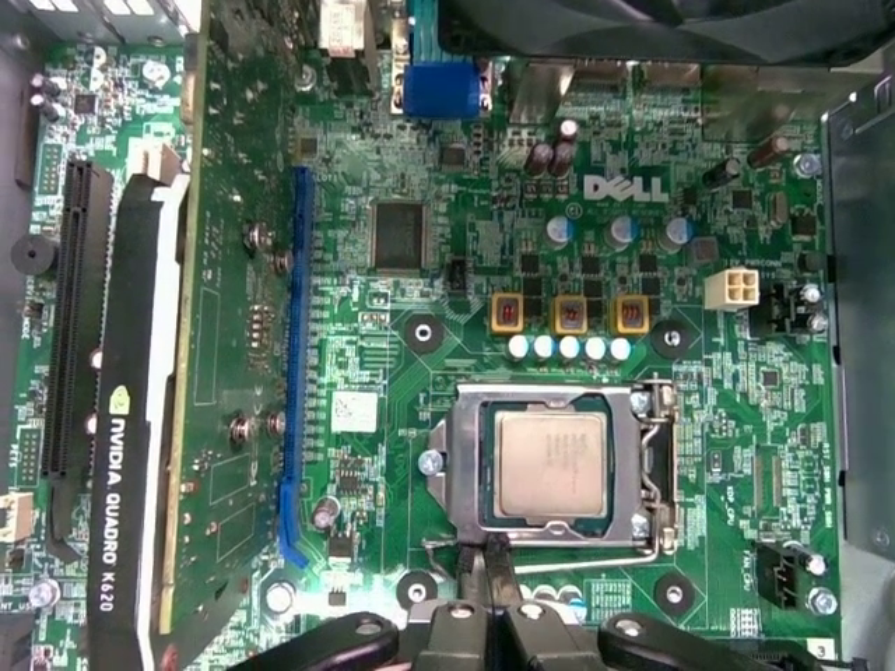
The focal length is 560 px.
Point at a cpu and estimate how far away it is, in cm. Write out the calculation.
Position in the image: (555, 469)
Edge pixels: (495, 465), (606, 465)
Size in pixels = 606 - 495 = 111 px
Actual size ≈ 3.2 cm
Distance = focal length * actual size / size in pixels = 560 * 3.2 / 111 = 16.1 cm
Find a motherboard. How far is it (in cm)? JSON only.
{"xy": [421, 252], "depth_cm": 16.8}
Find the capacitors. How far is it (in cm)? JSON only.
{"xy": [567, 348], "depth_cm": 15.9}
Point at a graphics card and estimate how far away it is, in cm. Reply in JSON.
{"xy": [133, 421], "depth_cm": 9.2}
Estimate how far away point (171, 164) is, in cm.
15.6
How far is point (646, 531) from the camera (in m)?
0.161
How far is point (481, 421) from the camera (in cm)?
16.0
